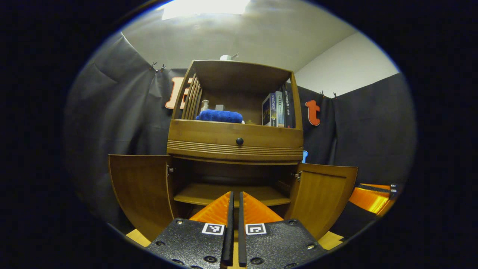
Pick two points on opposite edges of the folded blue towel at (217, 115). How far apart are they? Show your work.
Physical span ≈ 17.3 cm
Edges: (199, 114), (242, 117)
Span in pixels = √((242 - 199)² + (117 - 114)²) = 43 px
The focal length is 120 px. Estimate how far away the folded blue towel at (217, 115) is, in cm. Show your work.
Depth = focal length × physical span / span in pixels = 120 × 17.3 / 43 = 48.3 cm
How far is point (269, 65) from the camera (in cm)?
52.8
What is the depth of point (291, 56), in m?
1.29
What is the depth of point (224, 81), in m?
0.69
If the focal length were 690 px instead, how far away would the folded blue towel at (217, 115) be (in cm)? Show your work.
Depth = focal length × physical span / span in pixels = 690 × 17.3 / 43 = 277.6 cm
